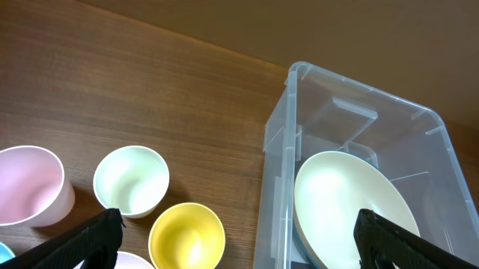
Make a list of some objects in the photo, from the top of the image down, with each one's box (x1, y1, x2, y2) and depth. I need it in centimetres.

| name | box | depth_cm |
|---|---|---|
| clear plastic bin | [254, 62, 479, 269] | 41.5 |
| pink cup | [0, 146, 75, 227] | 29.3 |
| white plate | [294, 151, 419, 269] | 41.4 |
| yellow cup | [148, 202, 225, 269] | 31.5 |

